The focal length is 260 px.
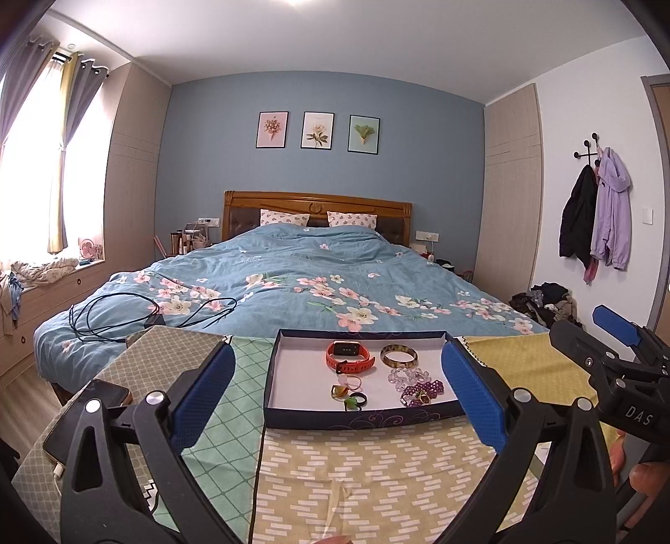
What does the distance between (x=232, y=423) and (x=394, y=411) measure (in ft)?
0.575

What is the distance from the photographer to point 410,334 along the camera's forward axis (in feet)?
1.409

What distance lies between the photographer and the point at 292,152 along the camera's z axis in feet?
7.451

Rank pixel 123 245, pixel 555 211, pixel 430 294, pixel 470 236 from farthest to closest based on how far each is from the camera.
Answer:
pixel 470 236
pixel 123 245
pixel 555 211
pixel 430 294

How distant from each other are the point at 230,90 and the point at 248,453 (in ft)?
9.834

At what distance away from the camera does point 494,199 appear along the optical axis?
2.227 m

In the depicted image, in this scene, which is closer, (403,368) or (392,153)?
(403,368)

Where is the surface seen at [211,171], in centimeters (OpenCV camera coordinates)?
(-128.0, -99.6, 226.1)

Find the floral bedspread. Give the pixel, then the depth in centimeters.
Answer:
(313, 293), 79.0 centimeters

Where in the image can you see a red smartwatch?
[348, 356]

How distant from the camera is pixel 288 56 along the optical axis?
1775 millimetres

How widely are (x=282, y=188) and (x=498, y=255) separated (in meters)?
2.198

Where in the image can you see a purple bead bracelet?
(420, 391)

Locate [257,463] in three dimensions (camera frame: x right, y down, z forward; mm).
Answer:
(-74, 180, 181)

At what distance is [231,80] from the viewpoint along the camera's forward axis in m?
2.042

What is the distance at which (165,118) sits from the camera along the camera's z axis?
2058mm

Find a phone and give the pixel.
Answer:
[73,424]

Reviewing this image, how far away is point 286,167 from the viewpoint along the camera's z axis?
230.2 centimetres

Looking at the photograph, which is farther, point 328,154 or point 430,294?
point 328,154

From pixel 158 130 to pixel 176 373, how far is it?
2.973 metres

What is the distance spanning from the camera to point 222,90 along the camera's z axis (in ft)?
6.763

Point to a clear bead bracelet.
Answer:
(404, 375)

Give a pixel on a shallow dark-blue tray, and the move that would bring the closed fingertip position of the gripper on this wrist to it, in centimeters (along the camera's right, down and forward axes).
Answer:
[292, 355], offset (-7.0, 9.9, 25.2)
